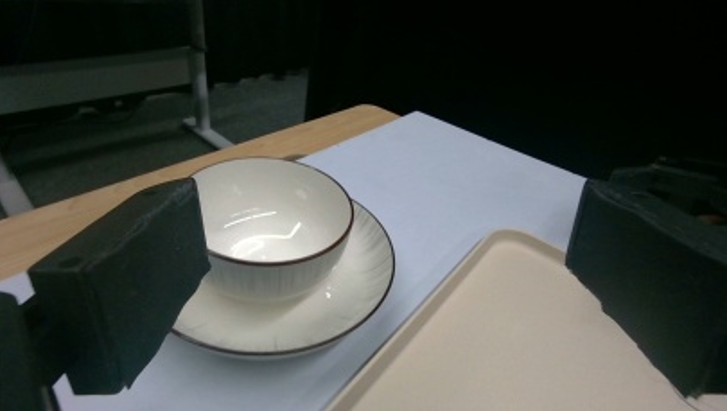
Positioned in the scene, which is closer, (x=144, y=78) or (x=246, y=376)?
(x=246, y=376)

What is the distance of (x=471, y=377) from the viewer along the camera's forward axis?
249mm

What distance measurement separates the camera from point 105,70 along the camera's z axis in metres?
1.426

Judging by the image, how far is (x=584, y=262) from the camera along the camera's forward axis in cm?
8.8

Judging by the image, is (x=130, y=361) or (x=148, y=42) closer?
(x=130, y=361)

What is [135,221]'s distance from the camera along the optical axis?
6.2cm

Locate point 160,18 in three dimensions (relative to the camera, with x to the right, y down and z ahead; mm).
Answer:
(-814, -749, 1556)

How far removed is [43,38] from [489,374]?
5.611 ft

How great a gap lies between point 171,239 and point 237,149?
17.57 inches

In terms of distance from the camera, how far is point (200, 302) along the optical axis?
257 millimetres

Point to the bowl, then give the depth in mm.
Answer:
(277, 218), 315 mm

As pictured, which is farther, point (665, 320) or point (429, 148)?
point (429, 148)

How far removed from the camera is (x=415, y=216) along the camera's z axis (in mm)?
393

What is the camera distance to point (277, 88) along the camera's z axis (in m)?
2.429

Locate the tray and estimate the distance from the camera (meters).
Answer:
(519, 352), 0.272 meters

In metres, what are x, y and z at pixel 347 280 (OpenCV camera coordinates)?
(-0.012, 0.057, 0.295)

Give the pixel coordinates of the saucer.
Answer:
(358, 291)

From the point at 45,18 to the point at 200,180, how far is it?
59.60 inches

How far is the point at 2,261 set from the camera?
291mm

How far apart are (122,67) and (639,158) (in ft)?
5.459
